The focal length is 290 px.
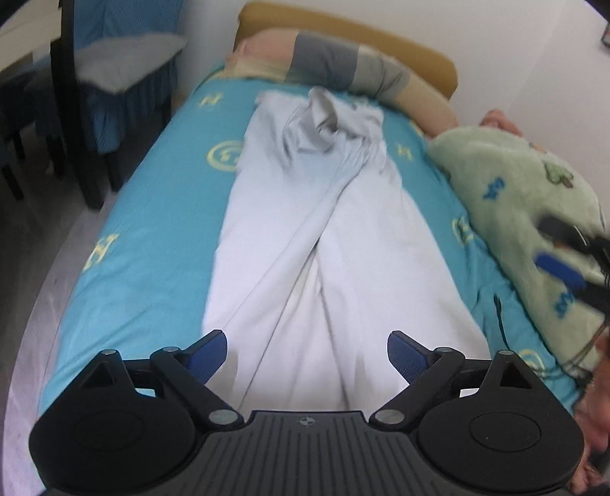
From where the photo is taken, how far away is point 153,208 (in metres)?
0.297

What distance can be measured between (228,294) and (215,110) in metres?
0.378

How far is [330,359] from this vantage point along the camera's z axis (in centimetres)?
24.1

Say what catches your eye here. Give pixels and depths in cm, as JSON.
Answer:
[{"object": "white garment", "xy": [327, 244], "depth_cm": 29.0}, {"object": "turquoise bed", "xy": [152, 213], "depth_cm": 29.2}, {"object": "striped pillow", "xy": [343, 68], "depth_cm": 57.3}, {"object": "fluffy green blanket", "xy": [525, 190], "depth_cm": 37.4}, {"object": "headboard", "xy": [418, 48], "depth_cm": 76.9}, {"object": "blue-covered chair", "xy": [114, 76], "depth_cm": 45.0}]

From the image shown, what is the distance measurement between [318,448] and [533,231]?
1.636ft

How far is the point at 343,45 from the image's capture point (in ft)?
1.911

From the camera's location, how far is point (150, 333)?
0.709 ft

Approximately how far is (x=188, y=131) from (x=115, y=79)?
36.0cm

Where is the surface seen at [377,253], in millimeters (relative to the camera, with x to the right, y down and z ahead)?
(81, -14, 322)

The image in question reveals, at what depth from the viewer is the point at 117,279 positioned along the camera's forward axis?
0.781 feet

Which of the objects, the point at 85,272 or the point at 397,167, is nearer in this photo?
the point at 85,272

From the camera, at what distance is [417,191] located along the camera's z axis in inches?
17.92

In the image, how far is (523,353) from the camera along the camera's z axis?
344 mm

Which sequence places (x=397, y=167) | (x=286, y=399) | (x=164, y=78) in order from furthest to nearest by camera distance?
1. (x=164, y=78)
2. (x=397, y=167)
3. (x=286, y=399)

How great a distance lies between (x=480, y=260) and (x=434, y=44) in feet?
3.122

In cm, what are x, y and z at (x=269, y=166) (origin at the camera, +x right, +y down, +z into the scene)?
(-4.8, -12.8, 34.8)

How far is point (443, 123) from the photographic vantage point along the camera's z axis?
2.113 ft

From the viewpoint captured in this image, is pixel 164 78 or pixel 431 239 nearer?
pixel 431 239
